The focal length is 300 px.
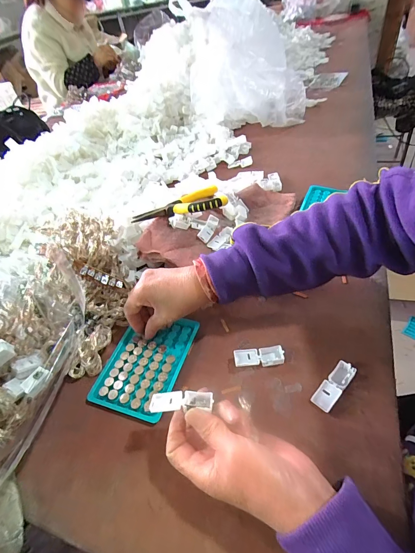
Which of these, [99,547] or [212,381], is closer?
[99,547]

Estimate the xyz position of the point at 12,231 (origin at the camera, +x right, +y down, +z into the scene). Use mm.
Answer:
(-358, -83, 559)

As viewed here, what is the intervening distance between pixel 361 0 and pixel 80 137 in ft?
5.983

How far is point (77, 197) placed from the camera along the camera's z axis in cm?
62.6

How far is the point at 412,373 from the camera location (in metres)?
1.003

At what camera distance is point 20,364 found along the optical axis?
332 millimetres

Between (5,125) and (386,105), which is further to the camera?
(386,105)

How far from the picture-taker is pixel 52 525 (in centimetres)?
27.5

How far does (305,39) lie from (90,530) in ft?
5.250

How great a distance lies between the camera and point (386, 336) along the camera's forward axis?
35.5 centimetres

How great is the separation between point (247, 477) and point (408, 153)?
1.869 m

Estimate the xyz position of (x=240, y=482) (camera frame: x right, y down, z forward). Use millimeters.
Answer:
(23, 147, 217)

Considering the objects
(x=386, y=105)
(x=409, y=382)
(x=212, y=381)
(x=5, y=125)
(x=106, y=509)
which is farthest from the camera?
(x=386, y=105)

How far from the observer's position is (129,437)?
32.0 centimetres

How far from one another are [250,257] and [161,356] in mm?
164

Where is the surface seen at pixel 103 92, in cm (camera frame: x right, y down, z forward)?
(-45.8, -81.4, 134.0)

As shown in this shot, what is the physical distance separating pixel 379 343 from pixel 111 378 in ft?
1.032

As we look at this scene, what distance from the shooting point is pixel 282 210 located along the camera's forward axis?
530mm

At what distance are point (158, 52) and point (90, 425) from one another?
3.892ft

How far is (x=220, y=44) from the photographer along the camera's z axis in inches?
26.15

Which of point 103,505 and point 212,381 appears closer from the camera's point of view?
point 103,505

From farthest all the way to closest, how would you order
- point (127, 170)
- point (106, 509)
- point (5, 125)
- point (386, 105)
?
point (386, 105)
point (5, 125)
point (127, 170)
point (106, 509)

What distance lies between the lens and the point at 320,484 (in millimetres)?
221
